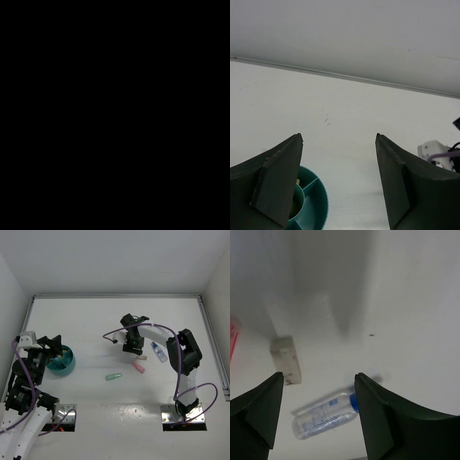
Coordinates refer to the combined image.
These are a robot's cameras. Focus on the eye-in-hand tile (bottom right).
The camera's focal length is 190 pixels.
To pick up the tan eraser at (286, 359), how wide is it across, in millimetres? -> Approx. 21 mm.
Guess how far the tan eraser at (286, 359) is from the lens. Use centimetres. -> Approx. 16.7 cm.
